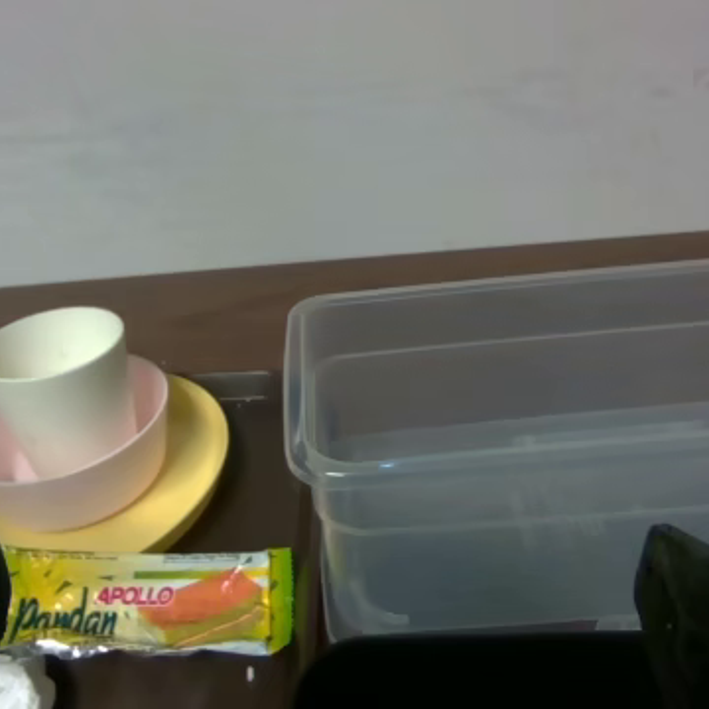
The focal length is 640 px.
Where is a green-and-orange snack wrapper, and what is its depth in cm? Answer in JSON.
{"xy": [93, 601], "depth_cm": 26.9}
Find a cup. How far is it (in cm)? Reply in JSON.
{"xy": [50, 337], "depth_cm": 34.7}
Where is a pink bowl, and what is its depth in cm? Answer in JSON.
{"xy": [71, 501], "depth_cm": 31.5}
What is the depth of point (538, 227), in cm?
59.6
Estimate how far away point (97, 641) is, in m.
0.26
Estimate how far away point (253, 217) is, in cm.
59.8
